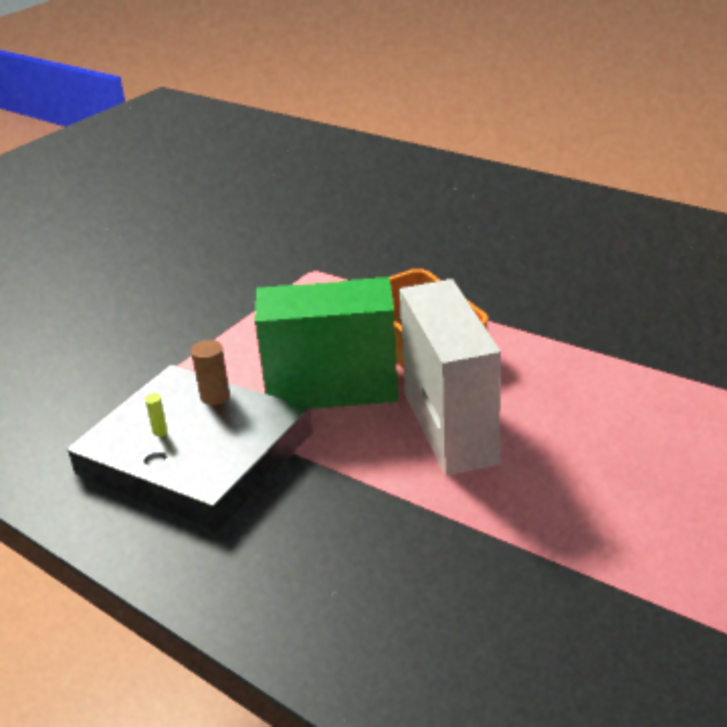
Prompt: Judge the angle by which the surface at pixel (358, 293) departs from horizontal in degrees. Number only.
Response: 0

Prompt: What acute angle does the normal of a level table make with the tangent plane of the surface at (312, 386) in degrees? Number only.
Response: 0

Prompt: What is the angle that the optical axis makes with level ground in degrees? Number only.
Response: 34

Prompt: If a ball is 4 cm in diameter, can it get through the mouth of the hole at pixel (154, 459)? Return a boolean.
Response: False

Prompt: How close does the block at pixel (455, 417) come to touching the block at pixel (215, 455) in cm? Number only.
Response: 8

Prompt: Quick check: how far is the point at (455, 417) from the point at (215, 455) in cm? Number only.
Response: 18

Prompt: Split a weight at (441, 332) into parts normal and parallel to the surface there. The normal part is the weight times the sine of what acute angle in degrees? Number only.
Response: 89

